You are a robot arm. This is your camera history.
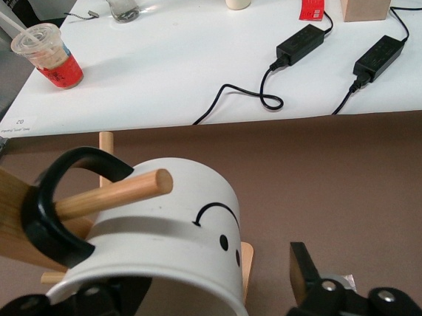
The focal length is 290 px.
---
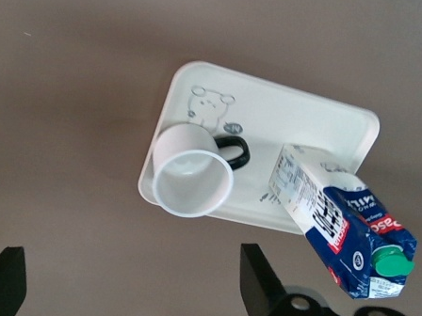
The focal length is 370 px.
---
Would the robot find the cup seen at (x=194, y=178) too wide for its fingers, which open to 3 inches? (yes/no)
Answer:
Yes
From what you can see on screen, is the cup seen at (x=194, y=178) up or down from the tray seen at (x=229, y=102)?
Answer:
Down
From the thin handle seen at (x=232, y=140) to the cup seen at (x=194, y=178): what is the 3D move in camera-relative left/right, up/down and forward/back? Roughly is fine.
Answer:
Left 2 inches / down 2 inches / forward 1 inch
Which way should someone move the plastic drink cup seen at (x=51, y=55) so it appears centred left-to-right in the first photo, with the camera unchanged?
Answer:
Right
